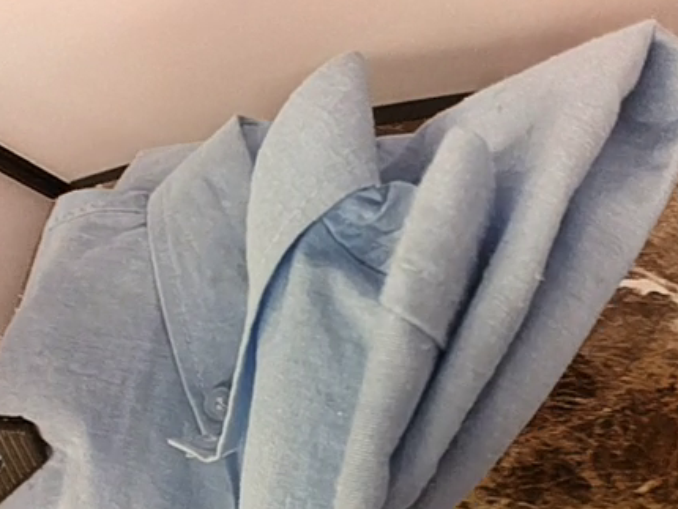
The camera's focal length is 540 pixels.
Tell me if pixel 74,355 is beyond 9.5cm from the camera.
yes
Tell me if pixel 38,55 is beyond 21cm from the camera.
yes
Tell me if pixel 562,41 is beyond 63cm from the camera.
no
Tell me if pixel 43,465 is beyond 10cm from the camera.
yes
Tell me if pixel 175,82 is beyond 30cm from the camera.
yes
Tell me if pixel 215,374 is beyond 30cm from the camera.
no
